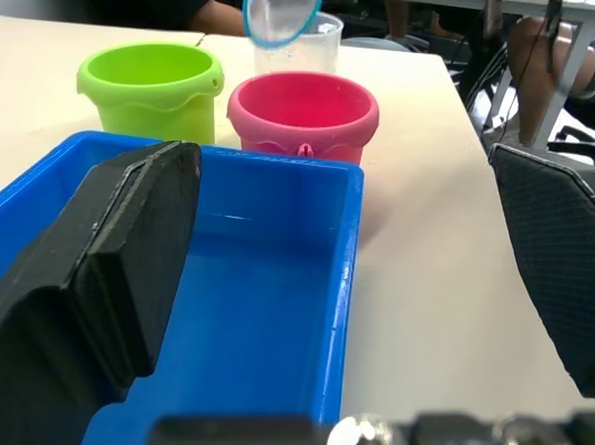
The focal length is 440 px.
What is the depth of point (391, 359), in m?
0.242
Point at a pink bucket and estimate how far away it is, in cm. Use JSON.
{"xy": [293, 113], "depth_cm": 36.9}
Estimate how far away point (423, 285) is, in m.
0.294
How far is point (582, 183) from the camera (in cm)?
7.0
